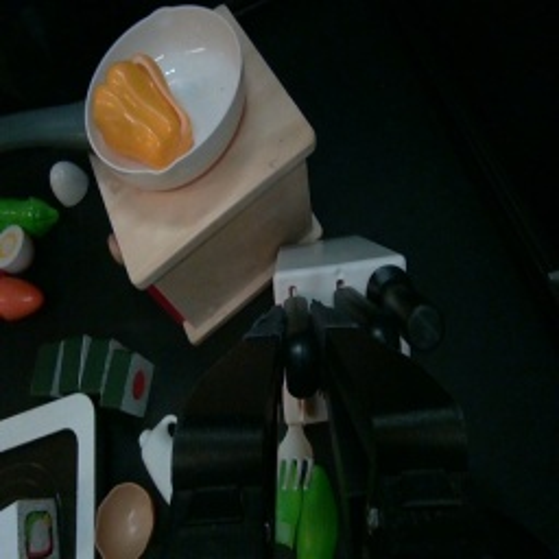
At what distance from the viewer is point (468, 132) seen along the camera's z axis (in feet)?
1.042

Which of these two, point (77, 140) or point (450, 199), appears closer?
point (77, 140)

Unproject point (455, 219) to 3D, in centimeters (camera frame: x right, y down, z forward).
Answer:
(15.8, -4.0, 30.9)

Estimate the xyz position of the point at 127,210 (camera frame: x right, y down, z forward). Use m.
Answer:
(-0.105, -0.034, 0.234)

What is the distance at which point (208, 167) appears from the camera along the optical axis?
0.742 ft

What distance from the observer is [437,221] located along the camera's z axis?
311 millimetres

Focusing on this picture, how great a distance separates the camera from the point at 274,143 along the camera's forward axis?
0.231m

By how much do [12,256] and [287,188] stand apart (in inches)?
11.58

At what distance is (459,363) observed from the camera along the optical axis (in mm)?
268

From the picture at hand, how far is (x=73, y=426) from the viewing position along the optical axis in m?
0.276

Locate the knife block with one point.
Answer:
[330,267]

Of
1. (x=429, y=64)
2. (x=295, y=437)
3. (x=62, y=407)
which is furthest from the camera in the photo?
(x=429, y=64)

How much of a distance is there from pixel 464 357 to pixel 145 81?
0.275 metres

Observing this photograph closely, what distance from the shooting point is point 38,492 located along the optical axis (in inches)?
10.51

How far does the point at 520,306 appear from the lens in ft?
0.902

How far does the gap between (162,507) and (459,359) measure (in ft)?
0.822

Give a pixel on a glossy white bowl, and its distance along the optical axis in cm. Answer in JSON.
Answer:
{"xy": [206, 77], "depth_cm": 24.0}

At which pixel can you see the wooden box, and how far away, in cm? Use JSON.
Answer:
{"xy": [219, 208], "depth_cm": 22.1}

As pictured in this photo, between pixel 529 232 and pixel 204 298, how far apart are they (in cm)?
26.8

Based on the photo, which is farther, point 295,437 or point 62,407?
point 62,407

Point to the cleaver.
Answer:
[300, 354]
